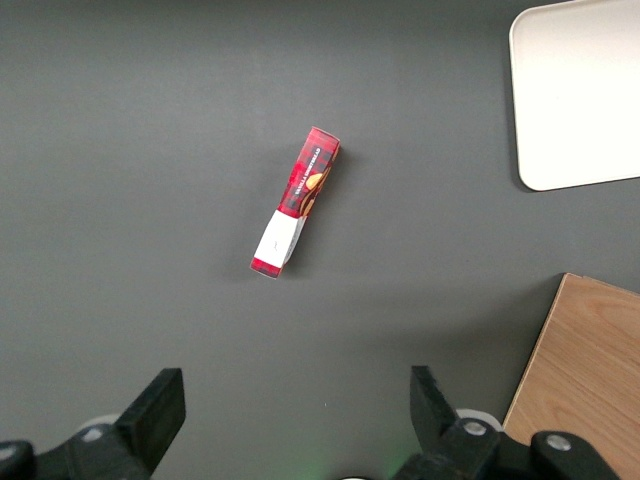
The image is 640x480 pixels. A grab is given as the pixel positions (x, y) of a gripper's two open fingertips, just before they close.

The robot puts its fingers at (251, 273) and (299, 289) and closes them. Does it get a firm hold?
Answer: No

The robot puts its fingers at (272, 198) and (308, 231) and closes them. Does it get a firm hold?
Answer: Yes

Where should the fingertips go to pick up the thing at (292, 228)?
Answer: [[276, 196], [311, 213]]

